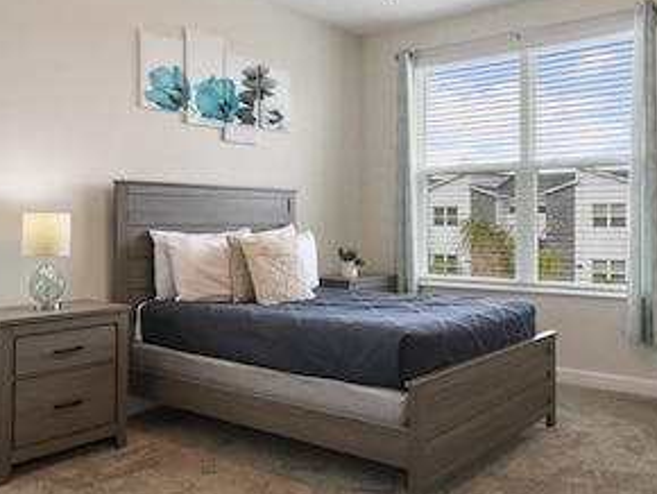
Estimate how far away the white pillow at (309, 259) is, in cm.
441.4
